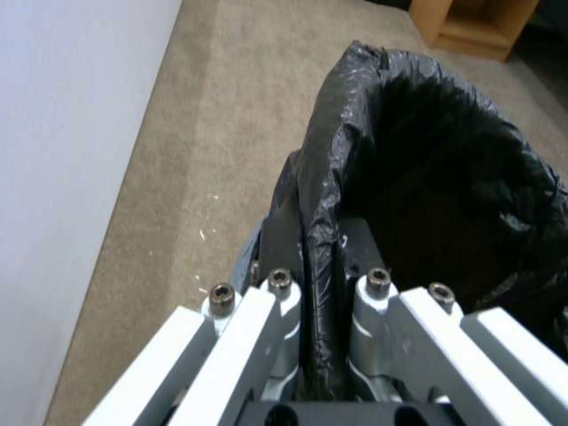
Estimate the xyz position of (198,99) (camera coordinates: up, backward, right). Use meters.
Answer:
(0.254, -0.856, -0.254)

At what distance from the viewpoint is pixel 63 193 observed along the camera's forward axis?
0.439 meters

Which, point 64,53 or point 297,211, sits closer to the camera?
point 297,211

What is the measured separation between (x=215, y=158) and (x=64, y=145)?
0.352m

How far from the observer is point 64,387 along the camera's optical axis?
17.77 inches

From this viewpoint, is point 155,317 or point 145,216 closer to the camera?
point 155,317

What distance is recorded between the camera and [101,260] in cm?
56.2

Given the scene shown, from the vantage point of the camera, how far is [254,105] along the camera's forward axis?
890mm

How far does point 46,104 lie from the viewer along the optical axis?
396 mm

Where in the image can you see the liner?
[319, 236]

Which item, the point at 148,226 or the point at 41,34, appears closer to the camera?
the point at 41,34

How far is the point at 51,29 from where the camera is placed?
39.8 centimetres

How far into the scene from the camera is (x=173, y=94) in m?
0.847

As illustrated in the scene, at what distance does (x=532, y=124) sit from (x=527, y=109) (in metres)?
0.084

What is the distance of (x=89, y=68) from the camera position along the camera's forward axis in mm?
497

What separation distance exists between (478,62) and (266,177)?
1204mm

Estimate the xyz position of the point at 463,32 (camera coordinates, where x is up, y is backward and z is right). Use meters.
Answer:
(0.619, -1.305, 0.814)

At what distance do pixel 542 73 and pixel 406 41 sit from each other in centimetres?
70.2
